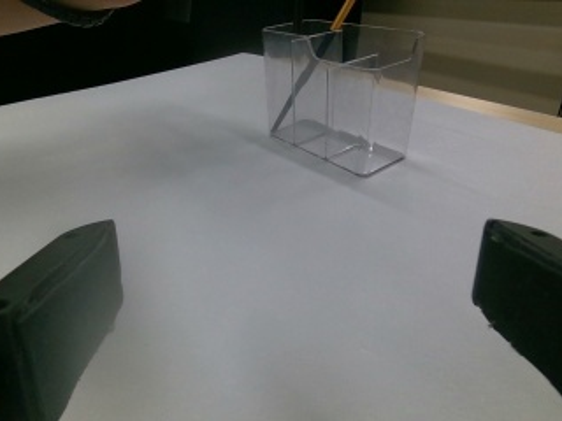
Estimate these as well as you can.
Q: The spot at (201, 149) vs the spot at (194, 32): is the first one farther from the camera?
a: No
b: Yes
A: a
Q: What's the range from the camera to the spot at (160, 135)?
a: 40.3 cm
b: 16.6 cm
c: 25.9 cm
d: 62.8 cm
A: a
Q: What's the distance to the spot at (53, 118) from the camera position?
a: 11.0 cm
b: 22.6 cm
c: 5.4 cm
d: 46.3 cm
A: d
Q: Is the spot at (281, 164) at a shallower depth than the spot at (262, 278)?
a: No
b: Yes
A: a
